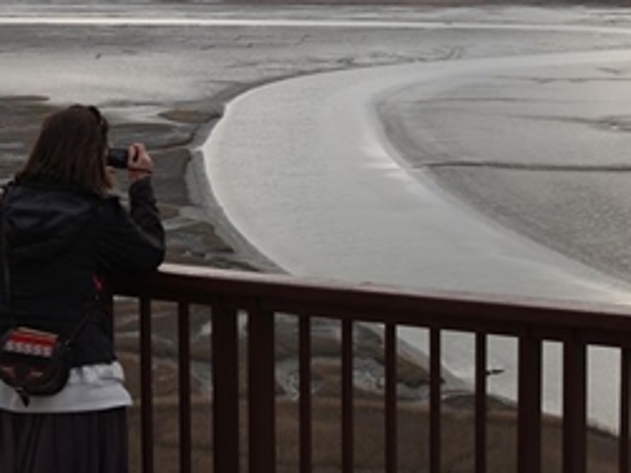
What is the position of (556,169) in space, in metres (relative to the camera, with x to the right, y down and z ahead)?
(3.71, -1.02, 24.95)

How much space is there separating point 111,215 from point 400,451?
6.15 meters

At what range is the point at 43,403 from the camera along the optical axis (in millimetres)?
4833

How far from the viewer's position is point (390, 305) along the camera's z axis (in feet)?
15.4

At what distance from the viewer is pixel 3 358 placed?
4819 millimetres

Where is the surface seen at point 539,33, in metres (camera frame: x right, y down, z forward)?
(10.08, -9.12, 72.85)

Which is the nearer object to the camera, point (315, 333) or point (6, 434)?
point (6, 434)

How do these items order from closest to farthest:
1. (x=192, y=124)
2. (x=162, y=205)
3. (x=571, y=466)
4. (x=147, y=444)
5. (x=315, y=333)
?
(x=571, y=466)
(x=147, y=444)
(x=315, y=333)
(x=162, y=205)
(x=192, y=124)

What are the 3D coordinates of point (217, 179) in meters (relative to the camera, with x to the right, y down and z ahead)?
(-1.43, -0.83, 24.11)

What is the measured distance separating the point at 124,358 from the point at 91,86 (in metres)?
29.9

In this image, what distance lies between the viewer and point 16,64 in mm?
52161

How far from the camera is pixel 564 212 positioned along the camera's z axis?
21.0 meters

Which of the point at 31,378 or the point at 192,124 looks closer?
the point at 31,378

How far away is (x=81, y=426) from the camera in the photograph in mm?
4845

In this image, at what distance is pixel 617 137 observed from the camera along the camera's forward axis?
2927 cm

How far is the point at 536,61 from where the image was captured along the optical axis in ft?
169

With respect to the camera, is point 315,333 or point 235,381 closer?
point 235,381

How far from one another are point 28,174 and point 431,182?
1901cm

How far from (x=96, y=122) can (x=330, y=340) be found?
9079mm

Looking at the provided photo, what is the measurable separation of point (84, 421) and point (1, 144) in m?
24.4

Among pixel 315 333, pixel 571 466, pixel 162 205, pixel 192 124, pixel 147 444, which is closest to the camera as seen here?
pixel 571 466

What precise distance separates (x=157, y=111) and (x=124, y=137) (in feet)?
14.8

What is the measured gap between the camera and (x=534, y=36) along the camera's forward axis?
230 feet
